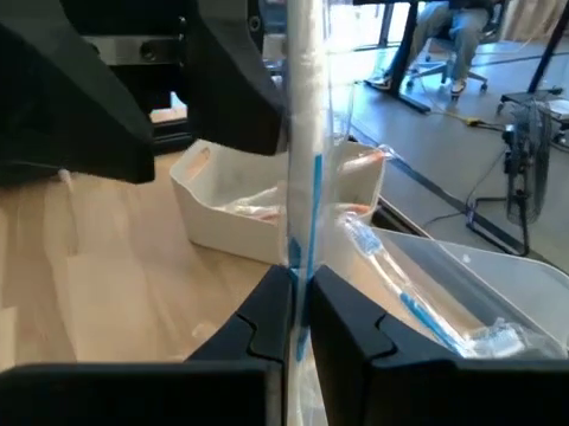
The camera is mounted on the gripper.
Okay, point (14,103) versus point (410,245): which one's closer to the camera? point (14,103)
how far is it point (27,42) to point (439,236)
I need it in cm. 188.3
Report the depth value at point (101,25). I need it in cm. 12.5
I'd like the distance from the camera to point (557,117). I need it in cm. 262.5
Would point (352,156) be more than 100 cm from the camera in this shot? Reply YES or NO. NO
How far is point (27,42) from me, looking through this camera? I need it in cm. 8.1
